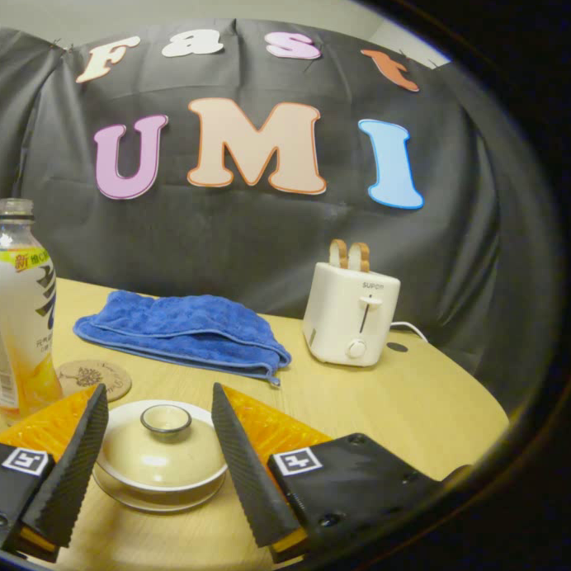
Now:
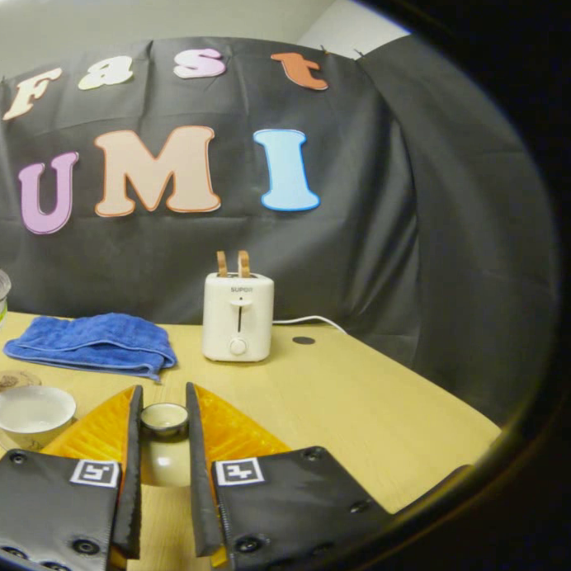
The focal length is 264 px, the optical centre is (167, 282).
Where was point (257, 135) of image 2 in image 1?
[361, 124]
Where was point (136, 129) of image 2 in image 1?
[234, 99]
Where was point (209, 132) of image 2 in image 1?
[314, 112]
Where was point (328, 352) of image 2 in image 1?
[421, 362]
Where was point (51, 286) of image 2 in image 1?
[123, 257]
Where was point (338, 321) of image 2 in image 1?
[423, 330]
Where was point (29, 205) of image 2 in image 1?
[105, 168]
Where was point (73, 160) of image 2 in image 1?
[161, 123]
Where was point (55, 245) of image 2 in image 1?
[133, 212]
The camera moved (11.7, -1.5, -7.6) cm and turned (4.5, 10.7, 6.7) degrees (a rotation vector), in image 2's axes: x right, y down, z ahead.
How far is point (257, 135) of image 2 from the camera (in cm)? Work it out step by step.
Same point in image 1: (361, 124)
Lens distortion: too large to triangulate
Depth by eye ≈ 66.8 cm
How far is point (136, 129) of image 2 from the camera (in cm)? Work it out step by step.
Same point in image 1: (234, 99)
Lens distortion: too large to triangulate
Depth by eye ≈ 76.2 cm
